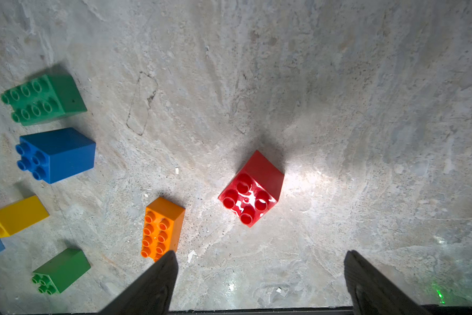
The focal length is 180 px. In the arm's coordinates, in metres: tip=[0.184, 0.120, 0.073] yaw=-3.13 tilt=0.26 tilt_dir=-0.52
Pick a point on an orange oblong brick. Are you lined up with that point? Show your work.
Orange oblong brick: at (161, 228)
Going straight down, the gripper lands at: (277, 192)
Error right in the picture ≈ -0.114 m
Error up in the picture ≈ -0.044 m
Picture right, in the arm's axes = (cos(yaw), sin(yaw)) = (cos(-3.13), sin(-3.13)) = (-1.000, -0.012)
Picture up, in the arm's axes = (-sin(yaw), cos(yaw)) = (0.012, -1.000)
Move = error right × picture right + error up × picture up = -0.114 × (-1.000, -0.012) + (-0.044) × (0.012, -1.000) = (0.113, 0.045) m
Target = tip + move = (0.184, 0.120) + (0.113, 0.045) = (0.297, 0.165) m
Length of the move = √(0.113² + 0.045²) = 0.122 m
Lined up (within 0.02 m)? 0.122 ≥ 0.02, so no
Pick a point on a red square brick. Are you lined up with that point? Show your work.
Red square brick: at (251, 192)
Going straight down, the gripper lands at: (277, 192)
Error right in the picture ≈ -0.014 m
Error up in the picture ≈ 0.016 m
Picture right, in the arm's axes = (cos(yaw), sin(yaw)) = (cos(-3.13), sin(-3.13)) = (-1.000, -0.012)
Picture up, in the arm's axes = (-sin(yaw), cos(yaw)) = (0.012, -1.000)
Move = error right × picture right + error up × picture up = -0.014 × (-1.000, -0.012) + 0.016 × (0.012, -1.000) = (0.014, -0.016) m
Target = tip + move = (0.184, 0.120) + (0.014, -0.016) = (0.198, 0.104) m
Length of the move = √(0.014² + (-0.016)²) = 0.021 m
Lined up (within 0.02 m)? 0.021 ≥ 0.02, so no
